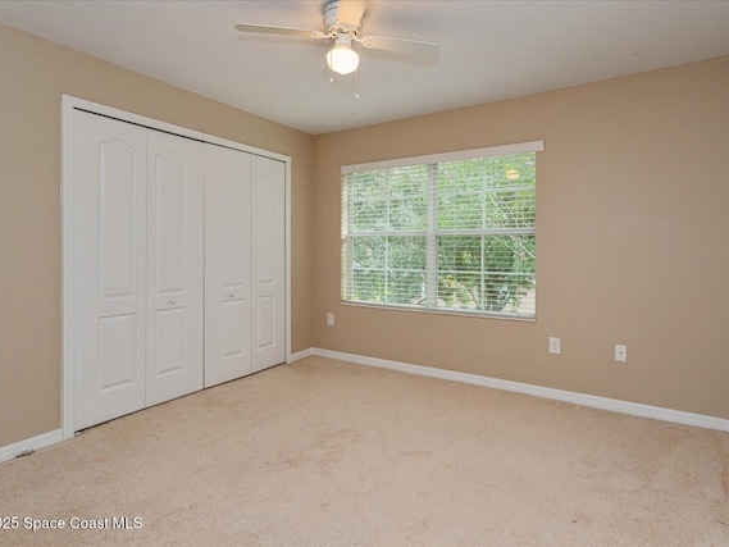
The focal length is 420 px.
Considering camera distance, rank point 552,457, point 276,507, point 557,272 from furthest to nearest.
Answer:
point 557,272 > point 552,457 > point 276,507

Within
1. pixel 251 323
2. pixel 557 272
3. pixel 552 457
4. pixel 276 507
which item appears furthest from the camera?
pixel 251 323

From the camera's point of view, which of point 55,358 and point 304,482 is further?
point 55,358

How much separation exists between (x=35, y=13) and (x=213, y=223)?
1.71 metres

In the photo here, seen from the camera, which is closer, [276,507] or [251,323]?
[276,507]

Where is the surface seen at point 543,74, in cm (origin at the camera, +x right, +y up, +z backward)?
(130, 143, -300)

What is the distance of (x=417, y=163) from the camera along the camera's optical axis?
4.00 metres

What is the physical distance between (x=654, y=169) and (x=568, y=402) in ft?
6.00

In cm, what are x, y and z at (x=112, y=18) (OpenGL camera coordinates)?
(-140, 142, -241)

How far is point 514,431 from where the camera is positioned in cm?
275

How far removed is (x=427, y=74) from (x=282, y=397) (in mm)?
2723

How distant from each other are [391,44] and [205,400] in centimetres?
288

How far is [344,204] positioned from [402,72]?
1765 millimetres

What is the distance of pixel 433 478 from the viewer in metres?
2.20

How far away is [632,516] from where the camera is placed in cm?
184

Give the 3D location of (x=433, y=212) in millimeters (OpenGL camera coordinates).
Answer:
(659, 582, -3984)

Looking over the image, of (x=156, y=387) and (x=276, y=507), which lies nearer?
(x=276, y=507)

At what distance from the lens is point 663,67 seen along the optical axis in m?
2.84

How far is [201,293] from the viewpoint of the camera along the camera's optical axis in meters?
3.63

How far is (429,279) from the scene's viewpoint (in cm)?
404

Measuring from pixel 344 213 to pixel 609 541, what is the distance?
3.58m

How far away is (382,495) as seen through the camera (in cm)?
206

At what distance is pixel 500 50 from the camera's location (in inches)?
105
